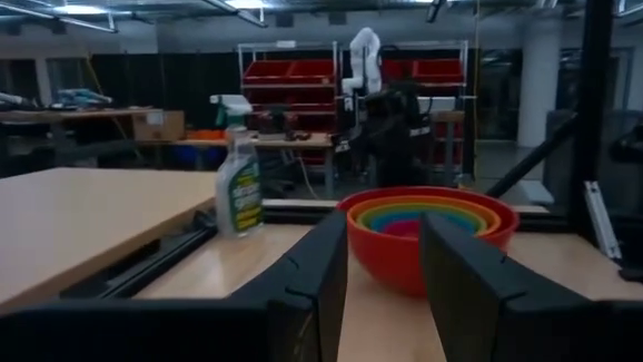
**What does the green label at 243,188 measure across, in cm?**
6.3

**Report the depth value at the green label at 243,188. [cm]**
70.8

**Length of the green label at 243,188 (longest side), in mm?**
121

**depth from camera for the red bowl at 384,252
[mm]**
447

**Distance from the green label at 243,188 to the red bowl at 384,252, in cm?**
37.2

